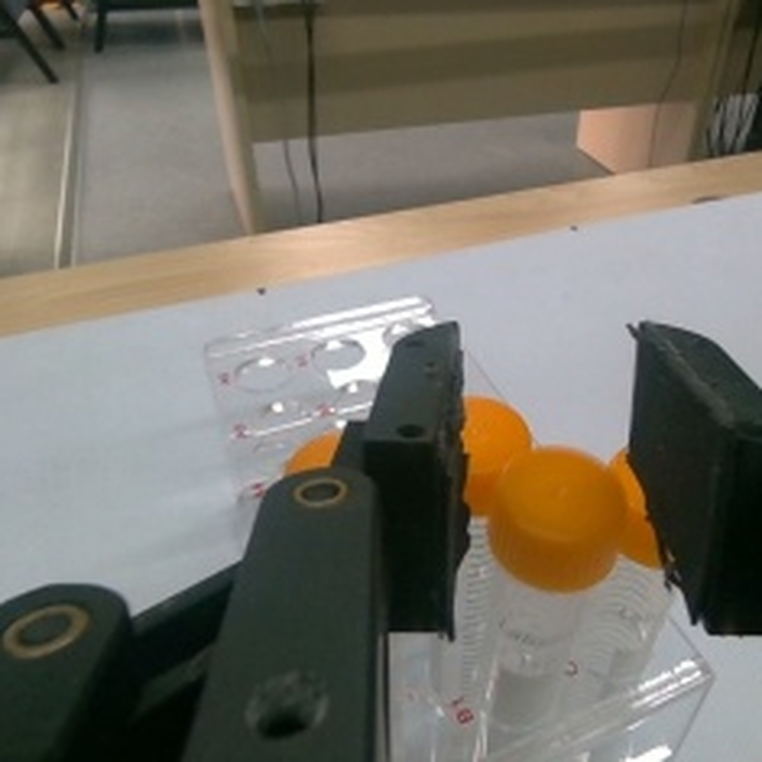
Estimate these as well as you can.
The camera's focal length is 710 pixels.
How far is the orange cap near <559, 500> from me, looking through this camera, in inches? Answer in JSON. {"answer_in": 3.9}
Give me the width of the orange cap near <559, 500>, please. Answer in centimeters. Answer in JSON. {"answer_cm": 1.8}
